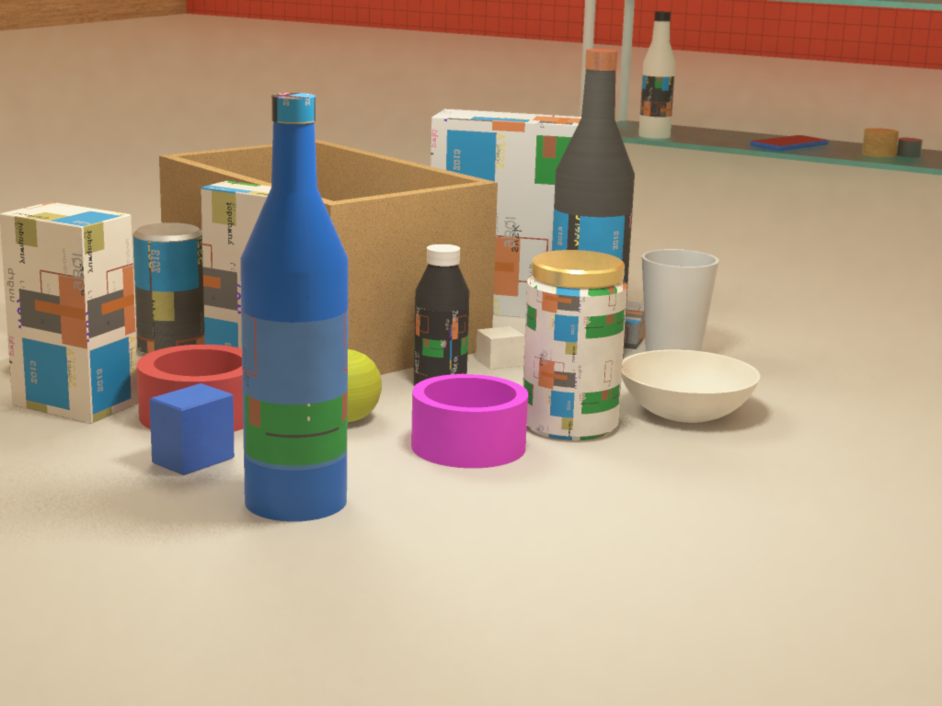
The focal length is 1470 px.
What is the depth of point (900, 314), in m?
1.650
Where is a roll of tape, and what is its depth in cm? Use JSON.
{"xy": [467, 426], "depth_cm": 115.8}
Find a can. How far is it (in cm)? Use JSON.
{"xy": [168, 286], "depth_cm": 138.8}
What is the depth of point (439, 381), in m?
1.226
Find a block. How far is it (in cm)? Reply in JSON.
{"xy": [499, 347], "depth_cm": 141.2}
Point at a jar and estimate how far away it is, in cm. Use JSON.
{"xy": [574, 344], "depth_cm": 120.4}
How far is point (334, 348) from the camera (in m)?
1.036
